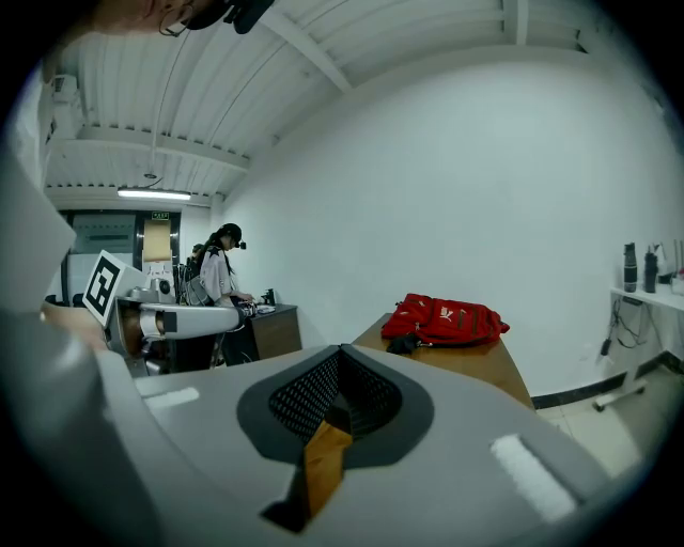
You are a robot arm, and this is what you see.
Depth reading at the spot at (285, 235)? 148.4 centimeters
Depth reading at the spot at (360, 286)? 108.7 centimeters
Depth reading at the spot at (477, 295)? 69.7 centimeters
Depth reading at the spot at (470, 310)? 56.5 centimeters
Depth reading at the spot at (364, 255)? 105.4 centimeters
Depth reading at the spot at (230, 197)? 229.4 centimeters
